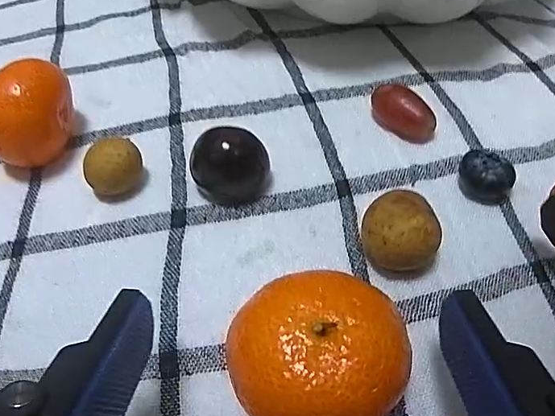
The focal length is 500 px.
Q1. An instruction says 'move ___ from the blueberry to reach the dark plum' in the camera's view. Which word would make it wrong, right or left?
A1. right

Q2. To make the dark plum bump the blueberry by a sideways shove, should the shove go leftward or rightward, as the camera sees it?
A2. rightward

